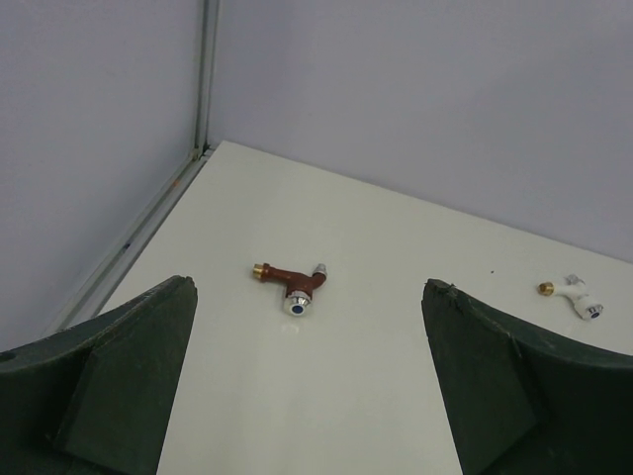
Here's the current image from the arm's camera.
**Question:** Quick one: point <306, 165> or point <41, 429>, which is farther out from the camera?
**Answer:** Point <306, 165>

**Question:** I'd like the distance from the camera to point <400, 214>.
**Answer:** 30.7 inches

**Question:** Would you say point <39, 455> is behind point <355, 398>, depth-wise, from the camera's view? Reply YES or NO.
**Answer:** NO

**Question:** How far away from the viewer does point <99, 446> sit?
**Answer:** 3.3 inches

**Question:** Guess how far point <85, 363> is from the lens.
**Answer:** 3.1 inches

